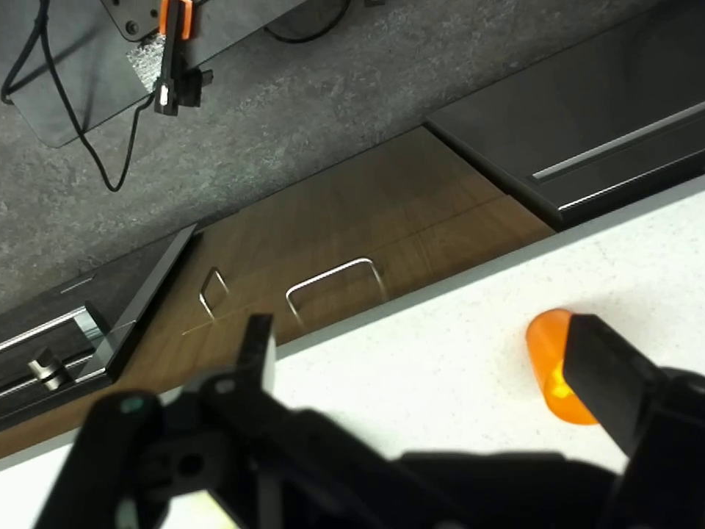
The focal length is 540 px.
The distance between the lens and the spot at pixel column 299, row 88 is 126 cm.
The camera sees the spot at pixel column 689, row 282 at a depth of 49 cm.
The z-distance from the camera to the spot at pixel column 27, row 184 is 132 cm.
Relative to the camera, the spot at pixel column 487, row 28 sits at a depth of 121 cm.
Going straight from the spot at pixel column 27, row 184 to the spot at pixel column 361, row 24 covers 92 cm.
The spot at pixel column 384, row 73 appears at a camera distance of 125 cm.
